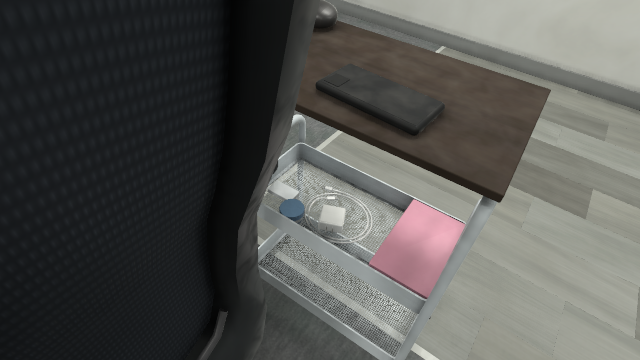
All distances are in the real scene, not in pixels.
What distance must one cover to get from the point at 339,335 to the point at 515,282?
54.2 centimetres

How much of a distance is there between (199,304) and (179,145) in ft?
0.658

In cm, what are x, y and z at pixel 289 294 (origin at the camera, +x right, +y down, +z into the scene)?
(-7.4, 27.9, 89.5)

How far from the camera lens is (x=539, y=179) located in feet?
4.572

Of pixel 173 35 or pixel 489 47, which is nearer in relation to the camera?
pixel 173 35

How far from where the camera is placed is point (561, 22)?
1826 millimetres

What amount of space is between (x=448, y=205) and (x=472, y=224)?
864mm

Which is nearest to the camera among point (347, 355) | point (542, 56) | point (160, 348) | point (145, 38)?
point (145, 38)

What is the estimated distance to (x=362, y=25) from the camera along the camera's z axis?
2374 mm

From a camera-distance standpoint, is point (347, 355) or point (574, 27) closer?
point (347, 355)

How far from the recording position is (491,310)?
3.249 ft

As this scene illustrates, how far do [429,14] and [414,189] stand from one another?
4.510ft

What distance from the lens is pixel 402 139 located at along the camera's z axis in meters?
0.436

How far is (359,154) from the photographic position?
1.428 meters

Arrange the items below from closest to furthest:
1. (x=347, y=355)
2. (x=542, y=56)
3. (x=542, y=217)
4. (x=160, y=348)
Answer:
(x=160, y=348) → (x=347, y=355) → (x=542, y=217) → (x=542, y=56)

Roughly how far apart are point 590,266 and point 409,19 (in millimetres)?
1721

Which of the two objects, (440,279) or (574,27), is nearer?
(440,279)

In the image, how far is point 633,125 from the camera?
1.718 meters

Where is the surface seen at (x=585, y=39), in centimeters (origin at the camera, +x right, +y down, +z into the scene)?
(130.3, -69.0, 180.6)

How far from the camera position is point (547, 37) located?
189.4 cm

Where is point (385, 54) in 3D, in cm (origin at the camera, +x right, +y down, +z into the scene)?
(10.7, -20.4, 59.9)

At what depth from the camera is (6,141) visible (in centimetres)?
9.2

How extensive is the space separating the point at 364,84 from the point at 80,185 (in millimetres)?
419
